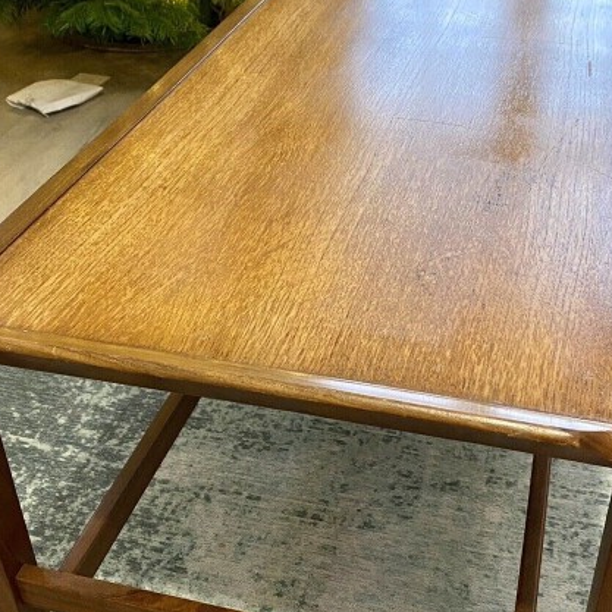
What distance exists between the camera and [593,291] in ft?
2.40

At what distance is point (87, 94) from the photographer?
238 cm

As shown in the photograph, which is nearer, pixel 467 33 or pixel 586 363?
pixel 586 363

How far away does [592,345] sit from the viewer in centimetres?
67

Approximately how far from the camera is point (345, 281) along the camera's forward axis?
2.48 ft

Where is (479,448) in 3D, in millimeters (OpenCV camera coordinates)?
(246, 202, 1303)

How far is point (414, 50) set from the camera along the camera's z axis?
1162mm

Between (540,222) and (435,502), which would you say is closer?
(540,222)

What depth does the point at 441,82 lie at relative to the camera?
3.54ft

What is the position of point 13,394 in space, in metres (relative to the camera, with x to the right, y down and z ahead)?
(-0.45, 0.14, 1.45)

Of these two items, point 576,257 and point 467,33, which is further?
point 467,33

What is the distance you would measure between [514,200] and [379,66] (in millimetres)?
351

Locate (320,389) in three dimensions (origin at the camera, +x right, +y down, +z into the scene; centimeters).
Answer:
(1, 6, 64)

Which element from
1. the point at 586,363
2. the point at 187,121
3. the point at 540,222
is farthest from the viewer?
the point at 187,121

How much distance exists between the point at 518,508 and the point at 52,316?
0.73 meters

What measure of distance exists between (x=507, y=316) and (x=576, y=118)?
1.24 feet

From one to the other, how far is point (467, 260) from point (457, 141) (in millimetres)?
229

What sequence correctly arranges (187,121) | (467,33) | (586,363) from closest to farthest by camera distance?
1. (586,363)
2. (187,121)
3. (467,33)

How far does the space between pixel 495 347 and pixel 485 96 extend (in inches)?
18.3

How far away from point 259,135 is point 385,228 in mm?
229

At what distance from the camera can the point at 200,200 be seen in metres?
0.87

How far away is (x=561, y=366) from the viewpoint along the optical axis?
65 centimetres

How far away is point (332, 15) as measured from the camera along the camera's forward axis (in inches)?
50.2
